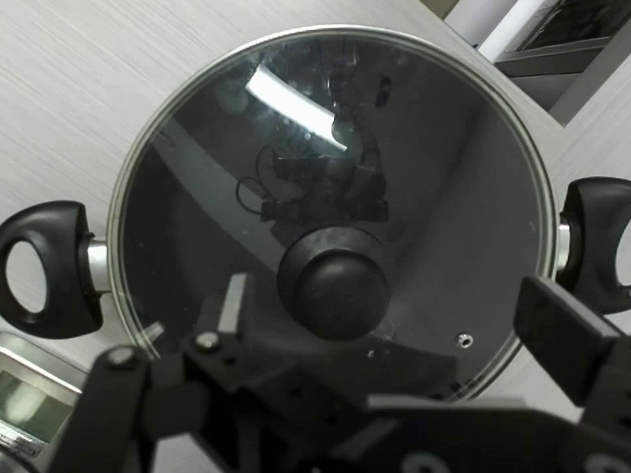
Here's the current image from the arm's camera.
### Please report the distance between the lens and the knob at pixel <341, 292>.
[1] 9.1in
[2] 18.5in
[3] 38.0in
1

### point <564, 146> further from lens than point <282, 322>
[1] No
[2] Yes
2

### Which has the larger distance to the camera, point <152, 369> or point <163, 277>?
[1] point <152, 369>
[2] point <163, 277>
2

### is point <509, 108> more distant from the lens than point <0, 63>
[1] No
[2] Yes
1

### From where this photo was taken, how far away is point <477, 83>?
[1] 4.6in
[2] 9.8in
2

### Determine the distance from the knob at pixel <341, 292> to point <477, 83>.
[1] 5.0in
[2] 3.0in
1

### distance from point <564, 146> to point <152, 369>?
[1] 7.5in
[2] 26.6in
[3] 14.1in
3

